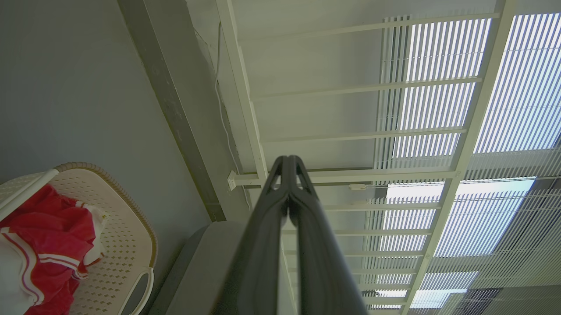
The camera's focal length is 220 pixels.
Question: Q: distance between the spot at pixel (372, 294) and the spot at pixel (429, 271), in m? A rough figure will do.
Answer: around 0.41 meters

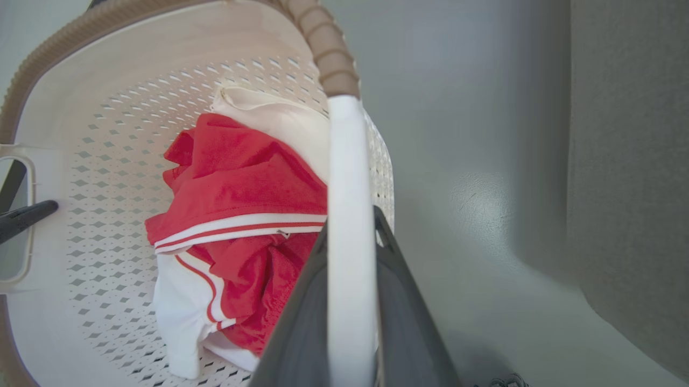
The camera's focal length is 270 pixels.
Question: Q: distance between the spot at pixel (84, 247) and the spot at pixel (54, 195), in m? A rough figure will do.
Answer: around 0.05 meters

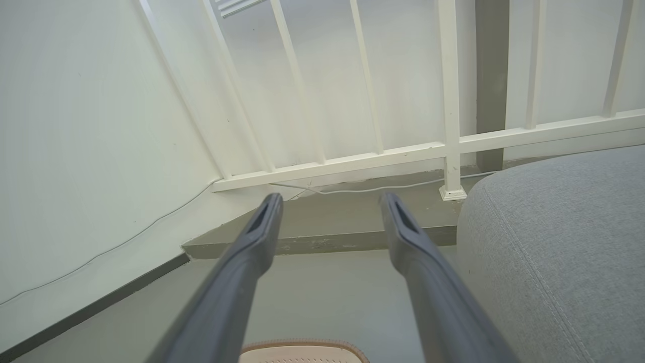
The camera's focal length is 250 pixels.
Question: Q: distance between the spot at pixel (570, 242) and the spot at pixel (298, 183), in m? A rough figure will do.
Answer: around 0.89 meters

